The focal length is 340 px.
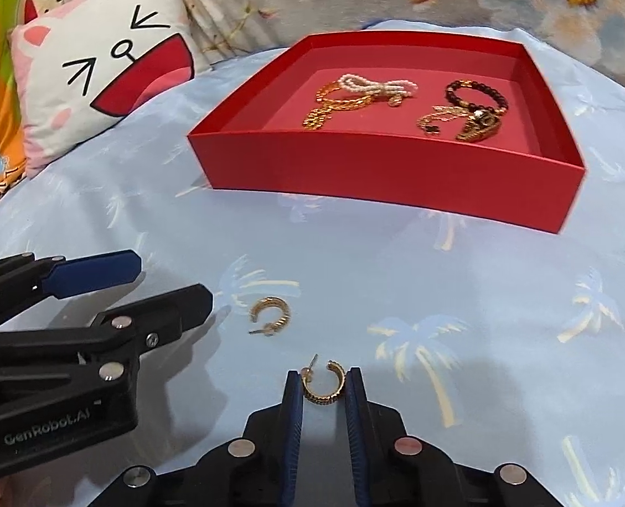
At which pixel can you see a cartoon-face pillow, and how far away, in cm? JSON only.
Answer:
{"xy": [102, 87], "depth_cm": 42.9}

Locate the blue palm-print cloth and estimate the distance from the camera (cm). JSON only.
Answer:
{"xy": [517, 286], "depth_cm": 14.4}

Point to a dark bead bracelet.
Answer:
(478, 94)

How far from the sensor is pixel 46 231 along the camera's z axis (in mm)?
267

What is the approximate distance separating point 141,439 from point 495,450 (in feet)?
0.462

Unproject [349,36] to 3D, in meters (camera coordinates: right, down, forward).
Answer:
(0.038, -0.250, 0.333)

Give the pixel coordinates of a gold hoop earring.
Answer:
[321,383]

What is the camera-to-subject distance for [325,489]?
9.6 centimetres

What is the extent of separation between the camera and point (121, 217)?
24.8cm

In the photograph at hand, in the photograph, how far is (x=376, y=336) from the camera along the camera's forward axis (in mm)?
139

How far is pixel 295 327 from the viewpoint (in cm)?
14.8

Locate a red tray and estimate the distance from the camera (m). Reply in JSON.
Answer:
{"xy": [378, 176], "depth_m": 0.187}

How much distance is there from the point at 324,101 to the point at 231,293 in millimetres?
219

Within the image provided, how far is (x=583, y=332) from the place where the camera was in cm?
11.9

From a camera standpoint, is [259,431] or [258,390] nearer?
[259,431]

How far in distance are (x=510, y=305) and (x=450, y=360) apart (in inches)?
1.68

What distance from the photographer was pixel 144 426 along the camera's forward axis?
0.121 meters

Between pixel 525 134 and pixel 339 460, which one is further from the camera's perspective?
pixel 525 134

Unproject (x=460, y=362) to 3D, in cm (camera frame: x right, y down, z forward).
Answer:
(5.9, 4.2, 12.3)

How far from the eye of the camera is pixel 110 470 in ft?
0.348

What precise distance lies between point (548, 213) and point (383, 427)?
15.3 centimetres

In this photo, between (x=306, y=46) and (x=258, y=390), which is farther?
(x=306, y=46)
